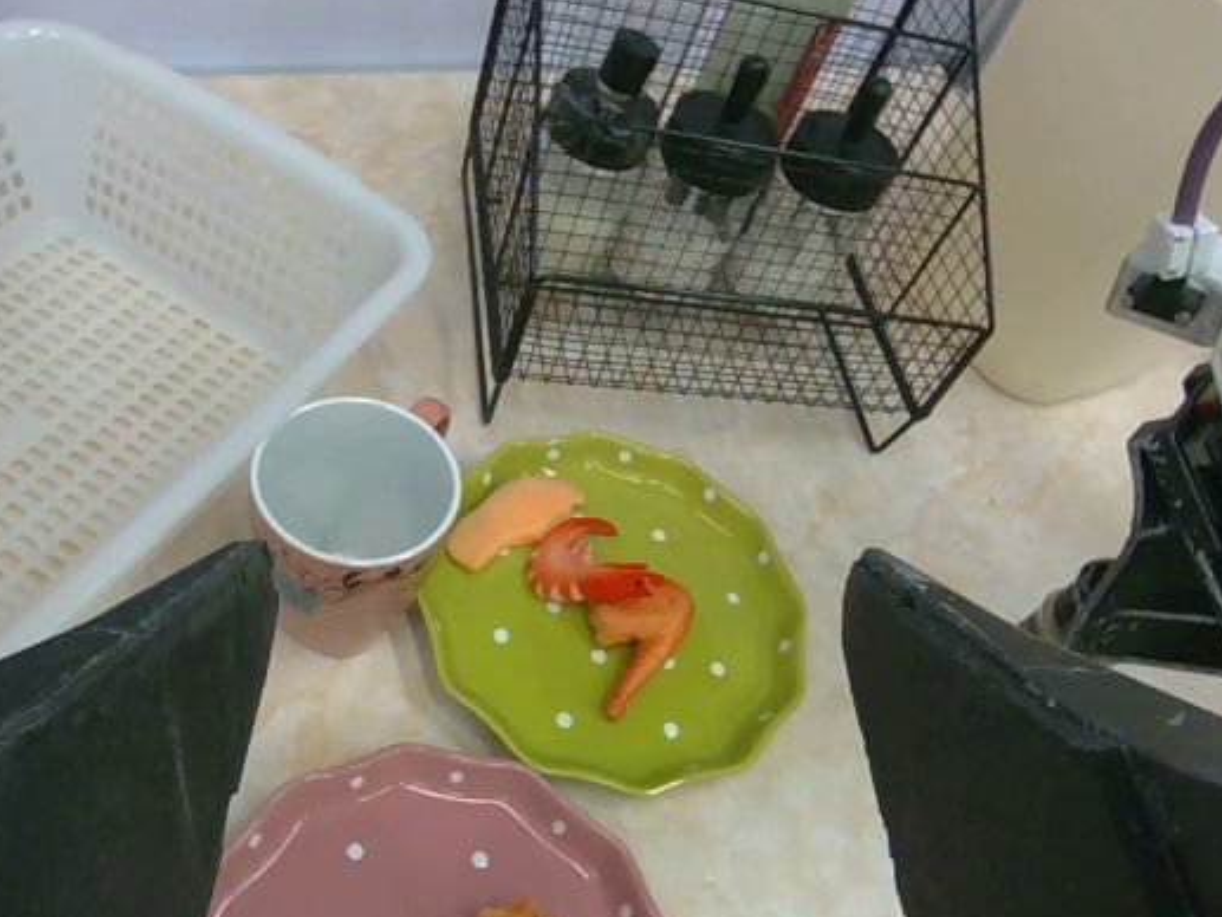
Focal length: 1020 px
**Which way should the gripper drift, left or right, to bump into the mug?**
left

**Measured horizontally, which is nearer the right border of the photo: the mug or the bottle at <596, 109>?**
the bottle

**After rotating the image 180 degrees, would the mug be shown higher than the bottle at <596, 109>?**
yes

